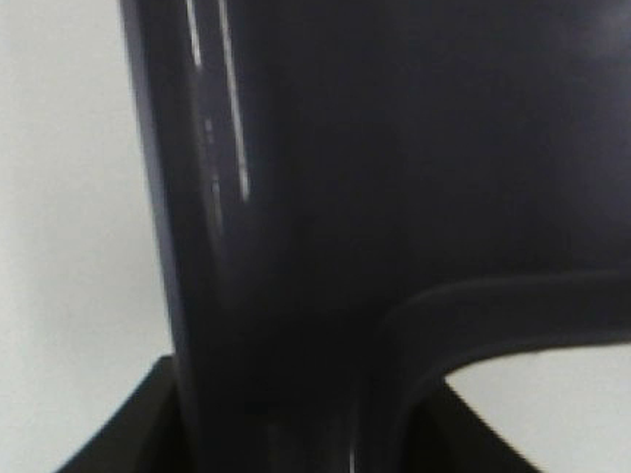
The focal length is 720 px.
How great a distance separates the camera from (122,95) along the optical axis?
0.171m

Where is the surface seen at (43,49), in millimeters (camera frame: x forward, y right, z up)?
(168, -64, 44)

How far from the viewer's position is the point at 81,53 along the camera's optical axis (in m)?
0.169

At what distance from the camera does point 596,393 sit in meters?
0.187

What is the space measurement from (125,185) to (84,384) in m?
0.053

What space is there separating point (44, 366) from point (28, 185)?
0.046m

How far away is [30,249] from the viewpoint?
0.582ft

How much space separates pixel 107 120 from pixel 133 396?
90mm

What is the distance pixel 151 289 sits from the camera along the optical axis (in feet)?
0.590

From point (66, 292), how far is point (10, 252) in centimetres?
1.7

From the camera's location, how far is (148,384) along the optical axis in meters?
0.104

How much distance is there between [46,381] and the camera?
0.184 m

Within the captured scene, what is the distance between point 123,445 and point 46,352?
10.5cm

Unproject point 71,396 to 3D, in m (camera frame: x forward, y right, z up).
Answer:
(0.185, -0.063, -0.041)

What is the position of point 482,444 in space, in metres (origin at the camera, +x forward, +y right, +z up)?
(0.090, 0.020, -0.025)

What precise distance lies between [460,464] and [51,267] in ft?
0.412

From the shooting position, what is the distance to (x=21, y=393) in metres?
0.184

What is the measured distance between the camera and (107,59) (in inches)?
6.66
